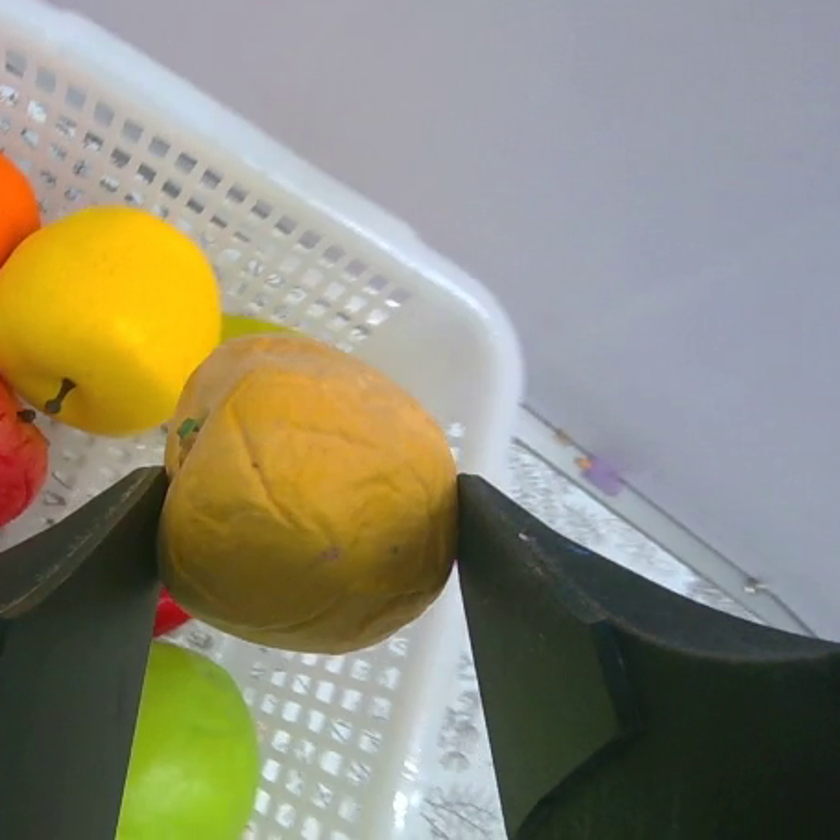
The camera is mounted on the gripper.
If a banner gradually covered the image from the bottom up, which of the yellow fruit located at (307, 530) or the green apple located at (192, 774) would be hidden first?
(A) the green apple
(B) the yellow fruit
A
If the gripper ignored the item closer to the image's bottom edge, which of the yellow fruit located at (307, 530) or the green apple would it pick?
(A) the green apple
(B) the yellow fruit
B
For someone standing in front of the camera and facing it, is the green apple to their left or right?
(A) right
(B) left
A
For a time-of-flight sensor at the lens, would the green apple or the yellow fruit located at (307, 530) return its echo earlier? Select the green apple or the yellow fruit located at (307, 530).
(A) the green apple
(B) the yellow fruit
B
